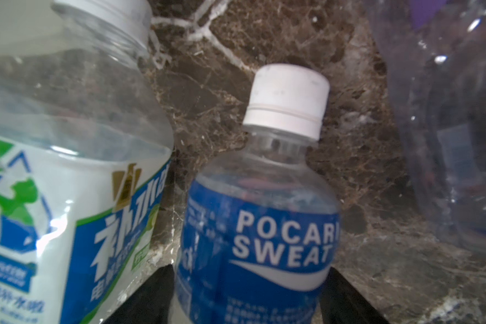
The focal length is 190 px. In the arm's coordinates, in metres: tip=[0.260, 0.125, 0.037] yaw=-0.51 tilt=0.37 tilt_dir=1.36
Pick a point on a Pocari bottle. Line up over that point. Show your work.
Pocari bottle: at (233, 259)
Going straight down, the gripper lands at: (246, 248)
Gap right in the image ≈ 0.000 m
Gap up in the image ≈ 0.025 m, after correcting for the viewing angle (in raw pixels, the point is below the landing spot)
Image right, in the arm's axes = (cos(yaw), sin(yaw)) = (cos(-0.51), sin(-0.51)) = (0.873, -0.488)
Image up, in the arm's axes = (-sin(yaw), cos(yaw)) = (0.488, 0.873)
Move = gap right * image right + gap up * image up = 0.000 * (0.873, -0.488) + 0.025 * (0.488, 0.873) = (0.012, 0.022) m
Target = tip + move = (0.260, 0.125) + (0.012, 0.022) = (0.272, 0.147) m
Distance to move = sqrt(0.012^2 + 0.022^2) = 0.025 m
Lined up to begin with (within 0.02 m)? 0.025 >= 0.02, so no
